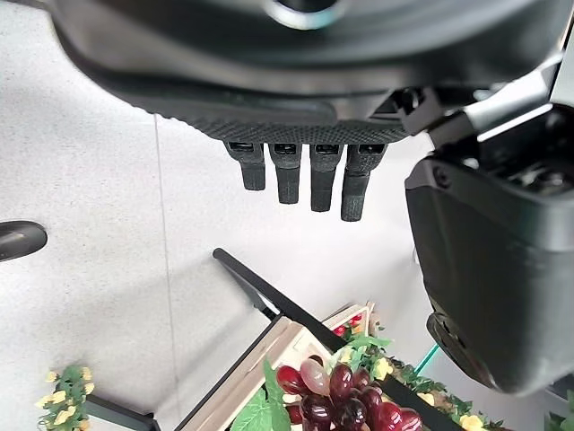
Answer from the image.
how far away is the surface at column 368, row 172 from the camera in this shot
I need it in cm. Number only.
14.1
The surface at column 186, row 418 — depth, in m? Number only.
0.480
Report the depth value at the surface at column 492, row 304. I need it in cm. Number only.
6.5
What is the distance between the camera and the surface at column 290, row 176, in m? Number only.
0.147
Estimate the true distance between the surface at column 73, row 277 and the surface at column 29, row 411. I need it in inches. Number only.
12.4
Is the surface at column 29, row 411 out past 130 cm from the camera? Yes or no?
no
